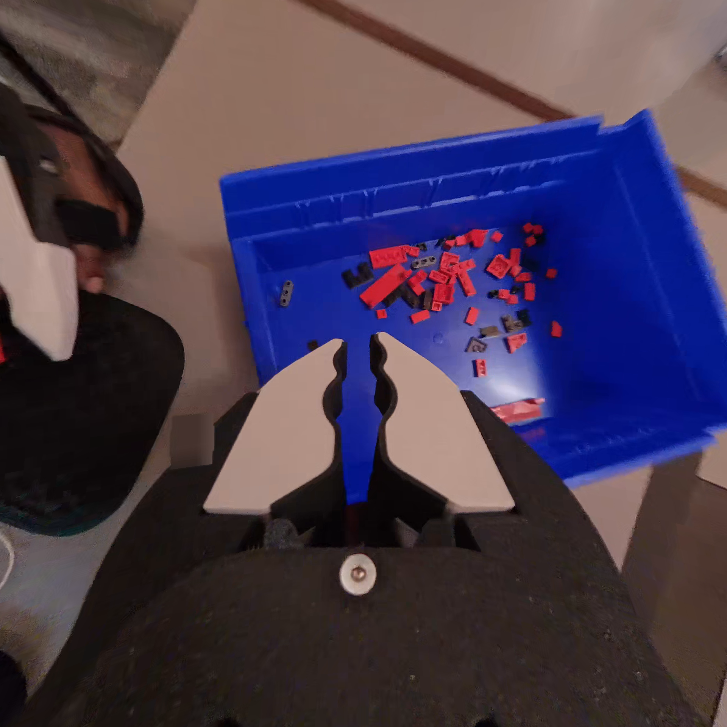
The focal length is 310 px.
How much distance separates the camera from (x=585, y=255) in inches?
10.22

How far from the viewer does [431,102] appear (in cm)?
29.7

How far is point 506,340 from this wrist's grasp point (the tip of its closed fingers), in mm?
190

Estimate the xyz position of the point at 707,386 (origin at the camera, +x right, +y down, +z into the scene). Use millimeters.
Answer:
(222, 15, 198)

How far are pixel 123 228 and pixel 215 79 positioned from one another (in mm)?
175

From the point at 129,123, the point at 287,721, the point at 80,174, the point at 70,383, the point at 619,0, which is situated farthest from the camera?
the point at 129,123

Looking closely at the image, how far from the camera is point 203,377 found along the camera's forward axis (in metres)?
0.261

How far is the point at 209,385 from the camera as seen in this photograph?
261 millimetres

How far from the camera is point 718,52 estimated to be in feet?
1.061

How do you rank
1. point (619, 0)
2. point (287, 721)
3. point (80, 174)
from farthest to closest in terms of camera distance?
point (619, 0) > point (80, 174) > point (287, 721)

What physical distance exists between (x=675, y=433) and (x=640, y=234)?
0.138 meters

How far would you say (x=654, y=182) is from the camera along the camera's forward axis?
202mm

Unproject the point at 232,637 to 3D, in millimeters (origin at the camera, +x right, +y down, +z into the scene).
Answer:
(-19, 39, 43)

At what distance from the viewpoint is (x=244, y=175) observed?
0.174 m

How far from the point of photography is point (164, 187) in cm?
26.8

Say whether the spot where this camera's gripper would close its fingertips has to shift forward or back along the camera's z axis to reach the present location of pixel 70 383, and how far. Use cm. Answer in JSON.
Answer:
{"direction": "forward", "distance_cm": 9.0}

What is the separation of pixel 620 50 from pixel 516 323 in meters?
0.315

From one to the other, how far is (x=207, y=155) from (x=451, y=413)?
0.320 meters

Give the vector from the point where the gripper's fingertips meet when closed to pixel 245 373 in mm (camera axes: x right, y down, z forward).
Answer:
(-101, 18, 120)

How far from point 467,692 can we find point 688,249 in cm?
27.2

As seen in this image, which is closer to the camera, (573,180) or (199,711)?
(199,711)

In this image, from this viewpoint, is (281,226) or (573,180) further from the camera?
(573,180)

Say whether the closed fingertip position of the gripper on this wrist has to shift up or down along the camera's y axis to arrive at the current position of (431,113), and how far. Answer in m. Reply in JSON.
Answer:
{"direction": "up", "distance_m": 0.233}

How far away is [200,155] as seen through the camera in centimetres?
27.3

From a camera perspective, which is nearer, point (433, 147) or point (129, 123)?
point (433, 147)

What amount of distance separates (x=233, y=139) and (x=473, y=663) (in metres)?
0.364

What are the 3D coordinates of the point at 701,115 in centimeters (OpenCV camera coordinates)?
(35.3, -25.9, 31.8)
